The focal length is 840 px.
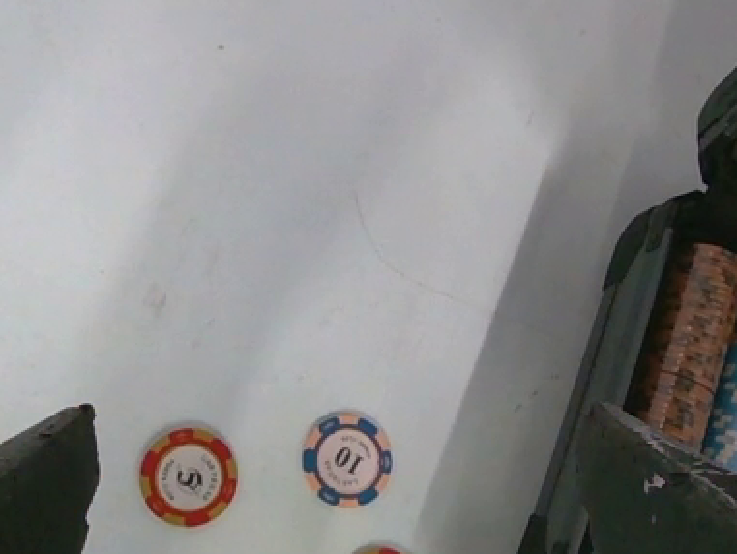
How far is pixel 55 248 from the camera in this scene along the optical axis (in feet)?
1.144

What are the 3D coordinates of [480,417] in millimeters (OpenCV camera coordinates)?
(52, 65, 386)

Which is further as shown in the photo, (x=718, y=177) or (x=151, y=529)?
(x=718, y=177)

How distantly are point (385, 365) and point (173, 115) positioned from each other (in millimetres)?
149

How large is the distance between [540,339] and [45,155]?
0.797ft

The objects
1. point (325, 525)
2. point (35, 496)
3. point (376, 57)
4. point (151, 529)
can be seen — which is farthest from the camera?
point (376, 57)

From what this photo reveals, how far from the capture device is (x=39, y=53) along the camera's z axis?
370mm

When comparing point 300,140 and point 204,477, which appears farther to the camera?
point 300,140

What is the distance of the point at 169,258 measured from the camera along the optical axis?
36.2 centimetres

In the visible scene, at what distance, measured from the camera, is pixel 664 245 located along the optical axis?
380mm

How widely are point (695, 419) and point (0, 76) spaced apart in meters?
0.340

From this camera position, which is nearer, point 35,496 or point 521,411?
point 35,496

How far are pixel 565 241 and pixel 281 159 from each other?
0.149 metres

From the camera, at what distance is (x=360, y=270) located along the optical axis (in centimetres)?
38.7

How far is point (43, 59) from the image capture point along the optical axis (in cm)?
36.9

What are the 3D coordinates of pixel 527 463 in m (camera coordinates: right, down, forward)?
(0.074, 0.087, 0.386)

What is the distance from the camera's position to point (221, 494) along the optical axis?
13.42 inches

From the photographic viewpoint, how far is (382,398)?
0.374 m

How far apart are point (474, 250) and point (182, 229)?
14.0 centimetres

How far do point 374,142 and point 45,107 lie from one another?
0.495 ft

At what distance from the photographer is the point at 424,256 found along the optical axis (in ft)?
1.310

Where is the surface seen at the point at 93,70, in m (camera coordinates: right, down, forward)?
(-0.124, -0.092, 0.375)

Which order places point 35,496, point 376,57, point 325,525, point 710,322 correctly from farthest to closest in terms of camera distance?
point 376,57 → point 710,322 → point 325,525 → point 35,496
